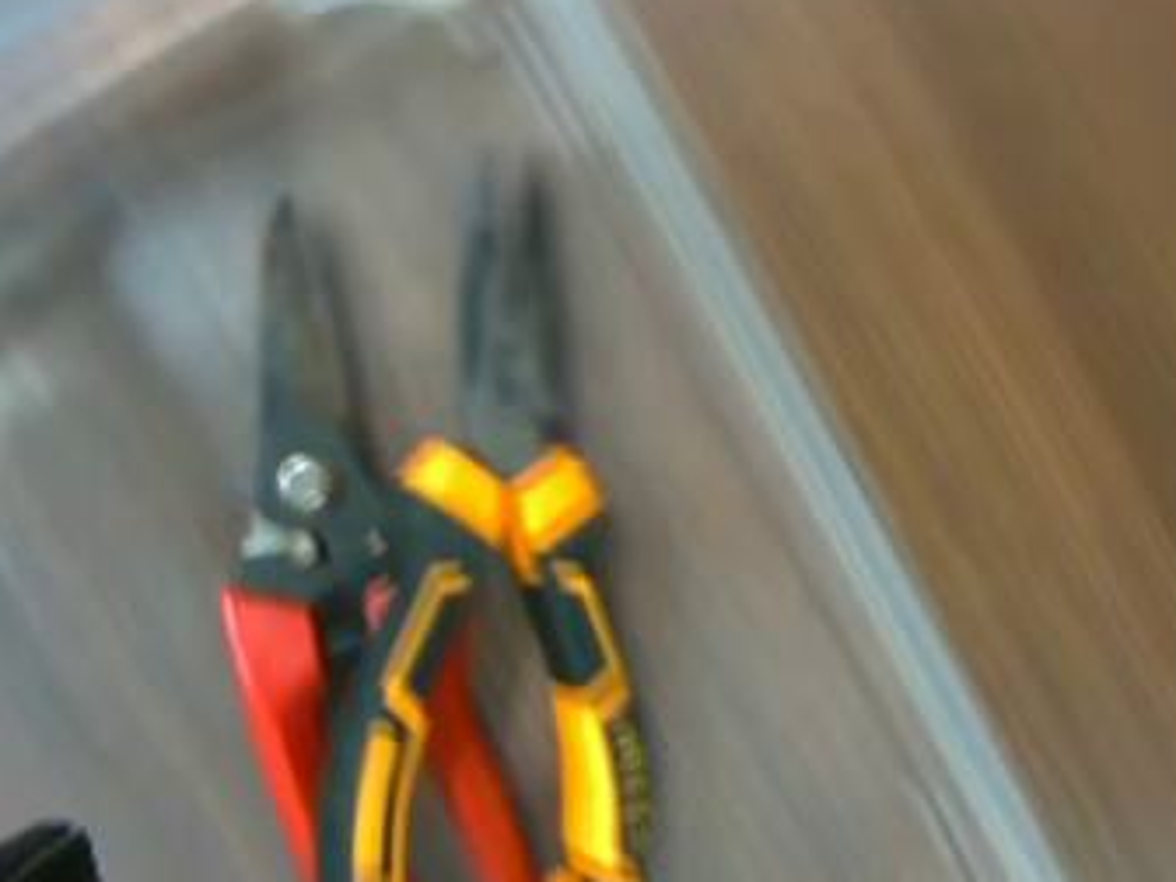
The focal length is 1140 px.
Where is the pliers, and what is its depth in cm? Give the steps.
Position in the image: (369, 551)
Edge pixels: (230, 634), (595, 570)
Size in the image = sqrt((595 - 230)^2 + (634 - 570)^2) = 371 px
Actual size ≈ 7.5 cm
Distance = focal length * actual size / size in the image = 1140 * 7.5 / 371 = 23.0 cm
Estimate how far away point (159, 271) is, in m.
0.242
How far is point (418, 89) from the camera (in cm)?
23.5
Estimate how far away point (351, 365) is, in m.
0.242
